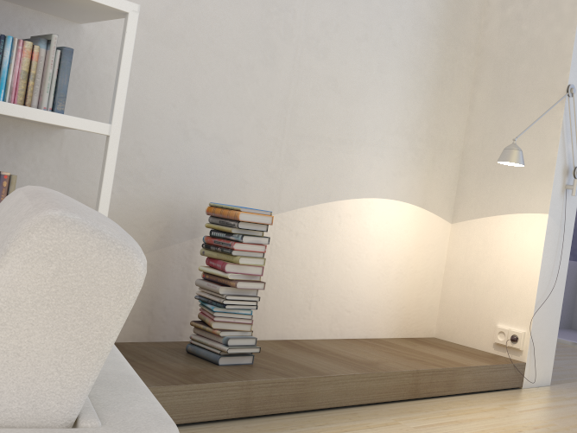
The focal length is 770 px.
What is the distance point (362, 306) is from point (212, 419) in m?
1.77

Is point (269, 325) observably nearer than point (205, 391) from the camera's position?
No

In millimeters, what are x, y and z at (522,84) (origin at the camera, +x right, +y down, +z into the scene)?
(1510, -855, 4860)

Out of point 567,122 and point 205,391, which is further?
point 567,122

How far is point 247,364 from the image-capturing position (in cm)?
346

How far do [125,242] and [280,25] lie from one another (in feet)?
10.3

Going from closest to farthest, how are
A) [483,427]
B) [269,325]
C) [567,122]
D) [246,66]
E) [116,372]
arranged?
[116,372] → [483,427] → [246,66] → [269,325] → [567,122]

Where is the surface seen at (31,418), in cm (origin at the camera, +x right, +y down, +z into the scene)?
(-31, 25, 96)

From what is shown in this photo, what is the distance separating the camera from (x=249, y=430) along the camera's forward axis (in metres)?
3.02

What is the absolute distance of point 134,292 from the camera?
100 centimetres

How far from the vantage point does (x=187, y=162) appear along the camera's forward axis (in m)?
3.69

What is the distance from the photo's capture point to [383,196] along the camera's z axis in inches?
183

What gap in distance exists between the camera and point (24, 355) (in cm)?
95

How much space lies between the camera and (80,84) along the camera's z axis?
10.8ft

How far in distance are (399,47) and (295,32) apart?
848 mm

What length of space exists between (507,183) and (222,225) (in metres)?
2.21

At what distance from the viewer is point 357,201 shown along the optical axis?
4.51 meters

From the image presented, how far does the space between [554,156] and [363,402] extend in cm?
205

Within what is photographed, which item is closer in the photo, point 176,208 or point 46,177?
point 46,177

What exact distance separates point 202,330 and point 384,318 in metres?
1.63

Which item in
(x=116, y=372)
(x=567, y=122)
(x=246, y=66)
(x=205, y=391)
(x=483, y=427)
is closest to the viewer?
(x=116, y=372)

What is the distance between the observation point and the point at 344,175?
14.5 ft

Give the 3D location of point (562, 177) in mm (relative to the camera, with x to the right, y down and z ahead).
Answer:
(1717, -243, 4698)
